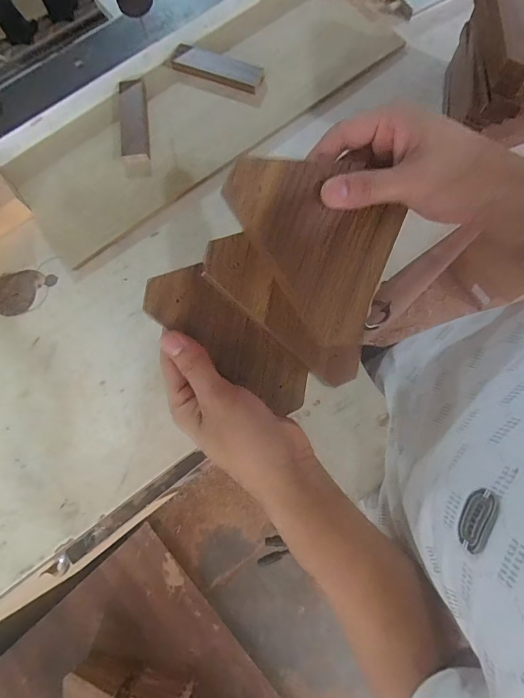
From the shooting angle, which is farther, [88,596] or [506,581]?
[88,596]

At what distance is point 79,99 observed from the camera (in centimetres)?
46.8

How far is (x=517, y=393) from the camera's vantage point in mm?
234

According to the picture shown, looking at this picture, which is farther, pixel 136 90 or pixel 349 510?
pixel 136 90

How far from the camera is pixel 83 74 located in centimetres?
46.8

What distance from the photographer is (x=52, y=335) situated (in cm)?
43.0

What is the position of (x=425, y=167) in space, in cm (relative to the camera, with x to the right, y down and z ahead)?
(10.4, -11.6, 24.6)

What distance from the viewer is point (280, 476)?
0.25 metres

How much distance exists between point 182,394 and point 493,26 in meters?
0.42

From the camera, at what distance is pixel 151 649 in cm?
108.9

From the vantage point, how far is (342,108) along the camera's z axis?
0.47 metres

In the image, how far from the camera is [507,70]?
13.00 inches

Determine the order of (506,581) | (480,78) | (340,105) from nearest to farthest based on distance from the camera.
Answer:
1. (506,581)
2. (480,78)
3. (340,105)

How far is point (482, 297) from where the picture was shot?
53.20 inches

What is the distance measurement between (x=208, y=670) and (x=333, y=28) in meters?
1.46

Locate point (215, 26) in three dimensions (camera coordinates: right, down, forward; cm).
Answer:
(-6.0, -41.8, 49.7)

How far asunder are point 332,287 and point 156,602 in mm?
1215

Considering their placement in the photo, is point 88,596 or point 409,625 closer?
point 409,625

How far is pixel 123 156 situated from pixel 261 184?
0.935 ft

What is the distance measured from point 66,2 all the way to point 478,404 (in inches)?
42.11

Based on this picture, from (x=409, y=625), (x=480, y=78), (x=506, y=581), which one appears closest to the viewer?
(x=506, y=581)

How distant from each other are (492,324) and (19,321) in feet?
1.58

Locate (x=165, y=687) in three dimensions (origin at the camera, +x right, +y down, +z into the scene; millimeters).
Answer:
(-255, 900, 1022)
